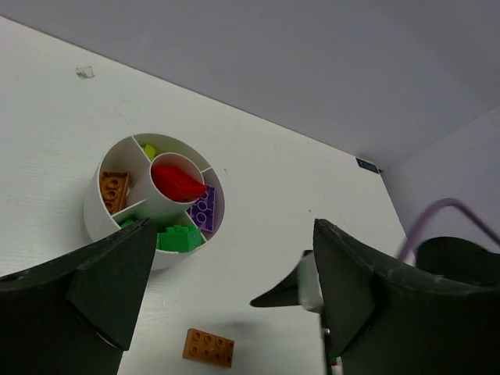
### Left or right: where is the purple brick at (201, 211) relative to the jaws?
Left.

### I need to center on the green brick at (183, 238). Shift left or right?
Left.

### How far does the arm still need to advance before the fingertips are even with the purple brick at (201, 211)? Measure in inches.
5.2 inches.

